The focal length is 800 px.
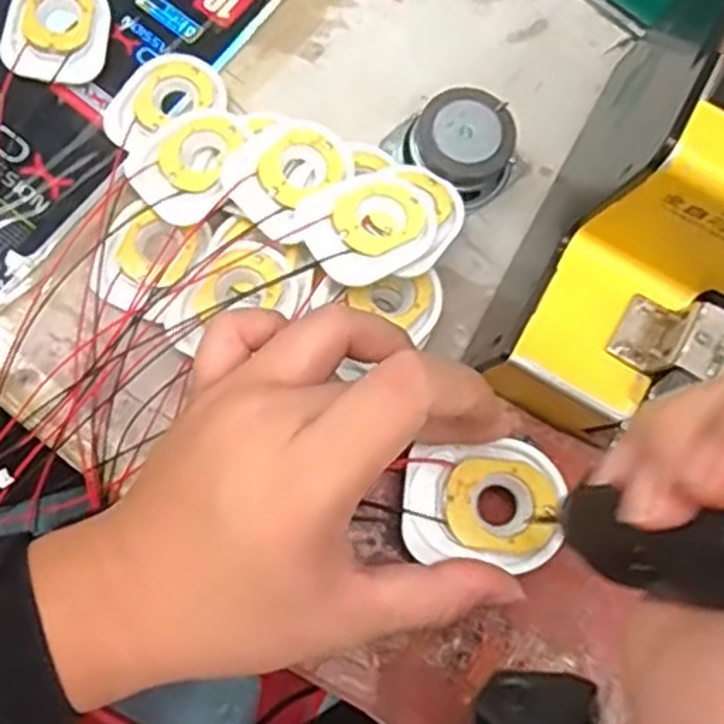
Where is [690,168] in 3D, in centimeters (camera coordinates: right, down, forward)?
(9.5, -5.7, 24.5)

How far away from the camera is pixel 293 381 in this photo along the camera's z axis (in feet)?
0.896

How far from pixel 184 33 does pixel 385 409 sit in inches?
9.91

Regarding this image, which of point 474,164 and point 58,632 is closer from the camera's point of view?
point 58,632

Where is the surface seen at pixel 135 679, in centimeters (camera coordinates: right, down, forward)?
(-7.2, 10.0, 24.8)

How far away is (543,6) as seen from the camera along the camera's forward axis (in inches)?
16.17

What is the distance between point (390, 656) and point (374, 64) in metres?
0.277

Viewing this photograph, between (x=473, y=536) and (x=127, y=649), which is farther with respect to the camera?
(x=473, y=536)

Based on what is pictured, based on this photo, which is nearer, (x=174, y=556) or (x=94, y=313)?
(x=174, y=556)

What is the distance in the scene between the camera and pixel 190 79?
1.211 ft

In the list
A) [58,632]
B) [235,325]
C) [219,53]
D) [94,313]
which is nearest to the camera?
[58,632]

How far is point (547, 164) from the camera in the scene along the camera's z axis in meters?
0.400

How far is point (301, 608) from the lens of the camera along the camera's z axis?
0.255 m

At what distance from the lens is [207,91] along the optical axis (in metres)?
0.371

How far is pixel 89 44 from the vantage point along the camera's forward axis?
1.216ft

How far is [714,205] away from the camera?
25.1 cm

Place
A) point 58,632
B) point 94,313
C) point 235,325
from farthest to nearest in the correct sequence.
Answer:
point 94,313, point 235,325, point 58,632

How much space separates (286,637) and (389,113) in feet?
0.848

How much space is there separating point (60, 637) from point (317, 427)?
104mm

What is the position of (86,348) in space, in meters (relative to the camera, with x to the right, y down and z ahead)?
(-0.120, -0.006, 0.335)

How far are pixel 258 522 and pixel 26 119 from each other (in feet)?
0.793

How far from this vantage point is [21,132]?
0.359 metres

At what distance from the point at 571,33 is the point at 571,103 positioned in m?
0.037
